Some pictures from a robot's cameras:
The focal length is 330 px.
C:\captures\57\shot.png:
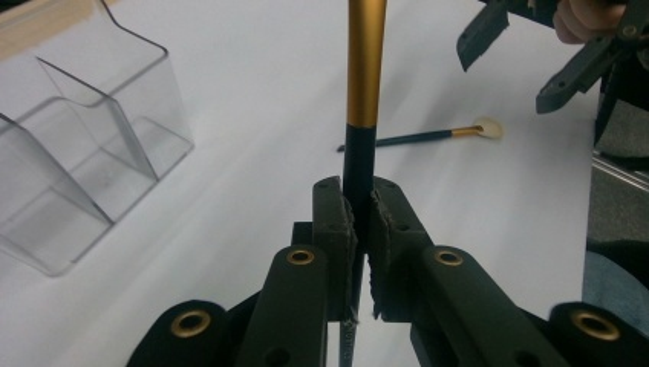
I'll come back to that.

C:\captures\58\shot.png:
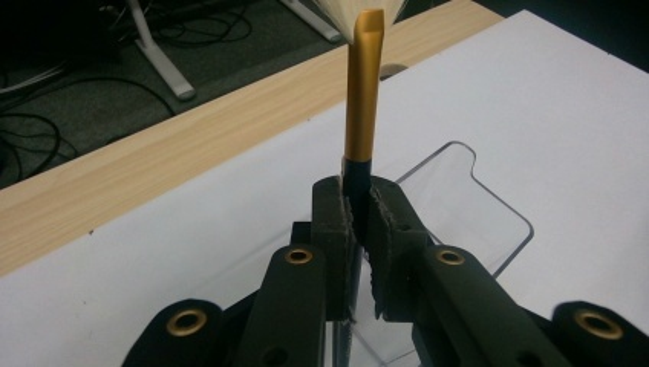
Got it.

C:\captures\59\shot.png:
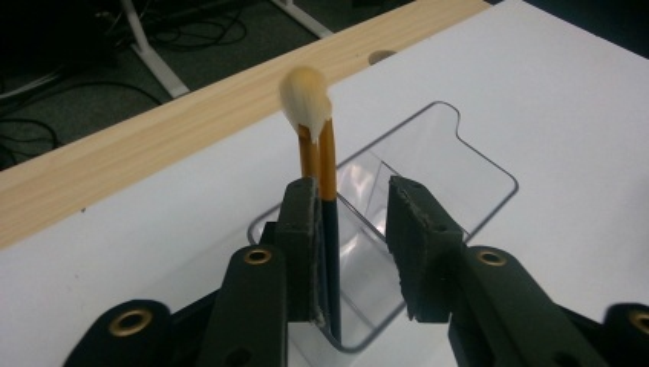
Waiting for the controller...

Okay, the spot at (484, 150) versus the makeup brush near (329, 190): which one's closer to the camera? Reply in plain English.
The makeup brush near (329, 190) is nearer.
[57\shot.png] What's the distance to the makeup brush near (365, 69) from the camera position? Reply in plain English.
The depth is 80 millimetres.
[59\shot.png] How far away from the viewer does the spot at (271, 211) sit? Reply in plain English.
Approximately 248 millimetres.
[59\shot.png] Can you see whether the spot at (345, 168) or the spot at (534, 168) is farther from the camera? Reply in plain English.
It's the spot at (534, 168).
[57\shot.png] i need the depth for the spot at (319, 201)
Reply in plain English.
It's roughly 92 millimetres from the lens.
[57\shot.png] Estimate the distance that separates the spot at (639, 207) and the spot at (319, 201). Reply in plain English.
Roughly 1545 millimetres in a straight line.
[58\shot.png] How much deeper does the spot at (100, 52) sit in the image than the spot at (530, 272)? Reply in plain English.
Depth difference is 1090 millimetres.
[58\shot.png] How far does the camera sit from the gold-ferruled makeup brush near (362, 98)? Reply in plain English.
Estimated at 87 millimetres.
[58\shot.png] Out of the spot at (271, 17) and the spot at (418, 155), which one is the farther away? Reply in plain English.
The spot at (271, 17) lies farther out.
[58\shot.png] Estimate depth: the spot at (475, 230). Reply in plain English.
That's 197 millimetres.
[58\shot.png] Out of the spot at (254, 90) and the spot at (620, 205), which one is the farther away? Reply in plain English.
Farther: the spot at (254, 90)
